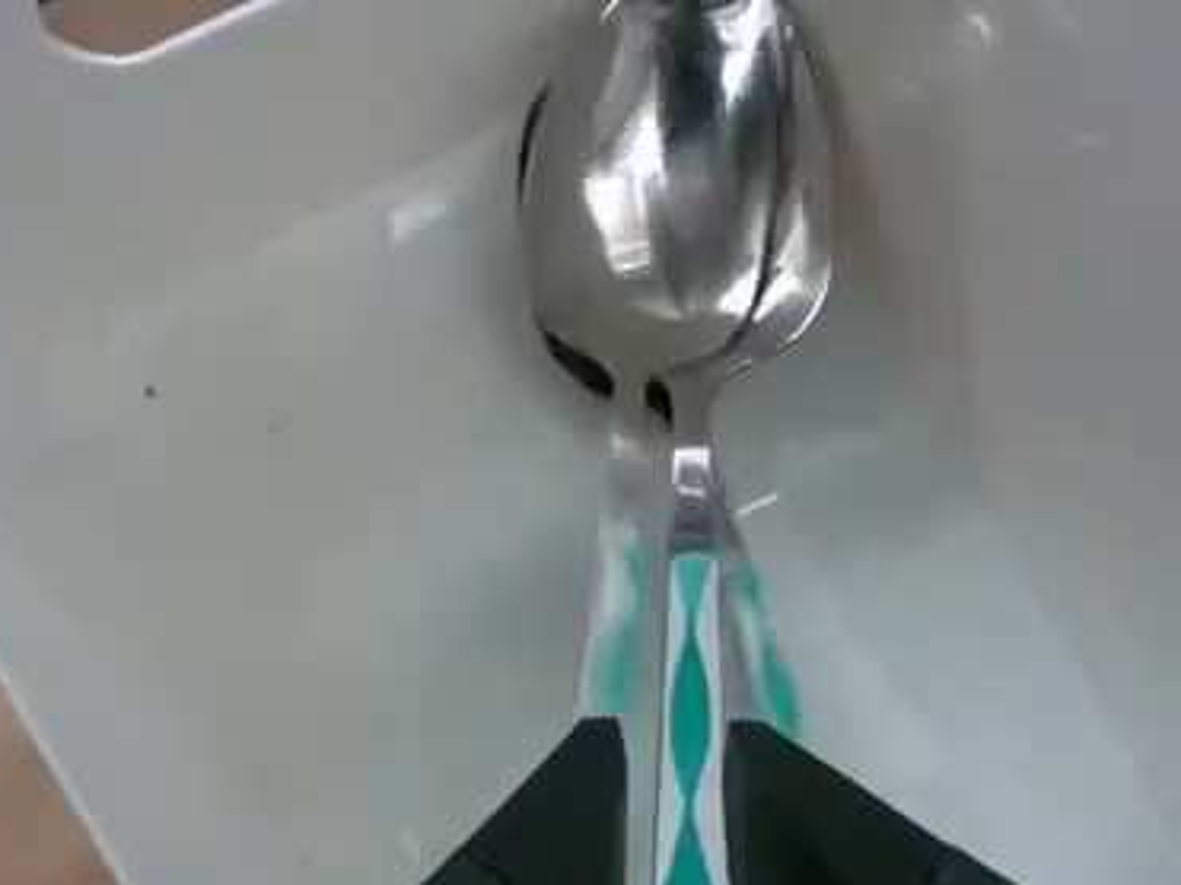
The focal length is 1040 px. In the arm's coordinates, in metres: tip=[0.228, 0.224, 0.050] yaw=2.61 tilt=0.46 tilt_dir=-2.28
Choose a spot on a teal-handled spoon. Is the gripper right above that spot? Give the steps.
Teal-handled spoon: pixel (685, 354)
Where the gripper would land: (642, 748)
Gap right in the picture ≈ 0.007 m
Gap up in the picture ≈ 0.054 m
Picture right, in the arm's axes = (cos(yaw), sin(yaw)) = (cos(2.61), sin(2.61)) = (-0.862, 0.507)
Picture up, in the arm's axes = (-sin(yaw), cos(yaw)) = (-0.507, -0.862)
Move = gap right · picture right + gap up · picture up = 0.007 · (-0.862, 0.507) + 0.054 · (-0.507, -0.862) = (-0.033, -0.043) m
New position = tip + move = (0.228, 0.224) + (-0.033, -0.043) = (0.195, 0.181) m
Distance to move = √((-0.033)² + (-0.043)²) = 0.054 m
Lined up (within 0.02 m)? 0.054 ≥ 0.02, so no
